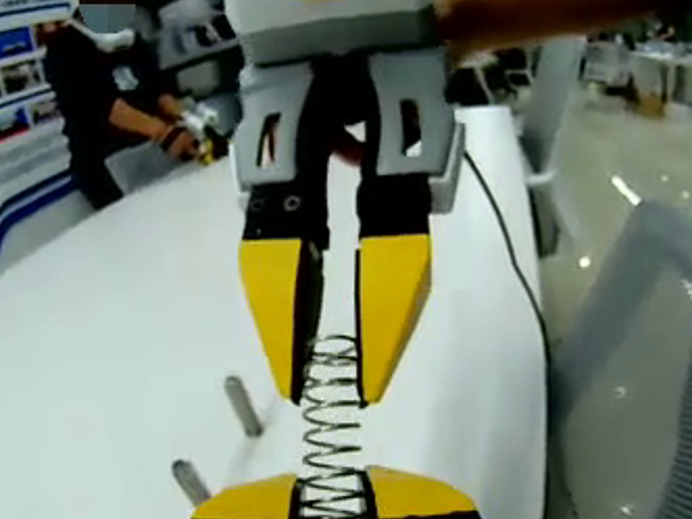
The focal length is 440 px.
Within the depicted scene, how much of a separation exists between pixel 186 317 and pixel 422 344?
297 millimetres

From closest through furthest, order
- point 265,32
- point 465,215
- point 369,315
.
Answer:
point 369,315, point 265,32, point 465,215

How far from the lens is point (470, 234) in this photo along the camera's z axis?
0.588m

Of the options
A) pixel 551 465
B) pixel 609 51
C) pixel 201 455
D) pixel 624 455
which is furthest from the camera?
pixel 609 51

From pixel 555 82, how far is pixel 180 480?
1166 millimetres

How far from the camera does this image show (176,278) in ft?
2.103

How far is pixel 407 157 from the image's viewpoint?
136mm

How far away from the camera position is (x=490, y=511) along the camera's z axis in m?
0.235

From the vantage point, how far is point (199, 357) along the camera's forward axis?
1.459 feet

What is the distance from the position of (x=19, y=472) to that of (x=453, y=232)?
23.71 inches

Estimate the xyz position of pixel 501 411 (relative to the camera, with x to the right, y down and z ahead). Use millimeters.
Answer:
(120, 115, 310)

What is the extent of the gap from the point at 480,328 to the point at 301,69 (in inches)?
12.50

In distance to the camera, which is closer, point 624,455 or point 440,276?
point 624,455

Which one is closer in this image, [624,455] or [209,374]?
[624,455]

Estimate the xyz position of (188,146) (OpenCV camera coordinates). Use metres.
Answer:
(-0.546, -0.397, 1.444)

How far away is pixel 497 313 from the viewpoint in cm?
42.1

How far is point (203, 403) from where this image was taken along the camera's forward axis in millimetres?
376

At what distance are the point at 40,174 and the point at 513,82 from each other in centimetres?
492.5

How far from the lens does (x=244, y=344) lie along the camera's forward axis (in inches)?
17.82

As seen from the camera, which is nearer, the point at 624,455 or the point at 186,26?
the point at 624,455

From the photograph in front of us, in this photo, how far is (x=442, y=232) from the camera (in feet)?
2.005

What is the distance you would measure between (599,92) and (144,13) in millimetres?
5334

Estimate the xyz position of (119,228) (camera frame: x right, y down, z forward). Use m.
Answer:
(-0.545, -0.078, 0.969)
